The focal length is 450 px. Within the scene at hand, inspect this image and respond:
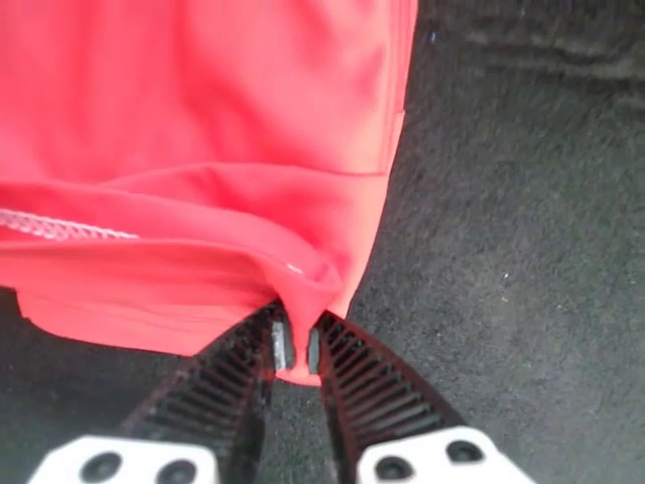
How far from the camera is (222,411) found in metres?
0.09

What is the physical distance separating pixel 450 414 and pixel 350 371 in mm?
24

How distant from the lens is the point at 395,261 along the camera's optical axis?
166 mm

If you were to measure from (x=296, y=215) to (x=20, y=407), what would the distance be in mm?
148

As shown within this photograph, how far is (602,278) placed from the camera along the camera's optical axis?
0.17 m

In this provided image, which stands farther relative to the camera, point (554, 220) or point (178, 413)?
point (554, 220)

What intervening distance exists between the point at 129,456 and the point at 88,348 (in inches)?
4.66

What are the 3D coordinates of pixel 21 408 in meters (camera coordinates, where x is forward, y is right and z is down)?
(0.187, -0.130, 0.069)

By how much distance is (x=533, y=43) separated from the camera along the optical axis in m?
0.14

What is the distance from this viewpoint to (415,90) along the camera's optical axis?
146 millimetres

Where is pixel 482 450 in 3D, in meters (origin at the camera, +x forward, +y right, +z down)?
(0.077, 0.024, 0.035)

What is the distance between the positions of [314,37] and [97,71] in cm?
6.5

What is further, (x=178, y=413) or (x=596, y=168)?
(x=596, y=168)

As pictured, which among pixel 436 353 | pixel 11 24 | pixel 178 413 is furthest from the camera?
pixel 436 353

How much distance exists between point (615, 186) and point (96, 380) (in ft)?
0.67

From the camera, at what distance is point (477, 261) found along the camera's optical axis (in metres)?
0.17

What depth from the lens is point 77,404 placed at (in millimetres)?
184

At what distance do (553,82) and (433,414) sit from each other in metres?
0.11

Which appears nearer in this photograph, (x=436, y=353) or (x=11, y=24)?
(x=11, y=24)

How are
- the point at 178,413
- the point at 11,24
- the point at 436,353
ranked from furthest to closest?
the point at 436,353 → the point at 11,24 → the point at 178,413

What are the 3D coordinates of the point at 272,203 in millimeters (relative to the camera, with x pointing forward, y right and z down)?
(141, -20, -12)

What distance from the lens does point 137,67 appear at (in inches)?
5.29

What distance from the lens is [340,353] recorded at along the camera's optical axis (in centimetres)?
10.8
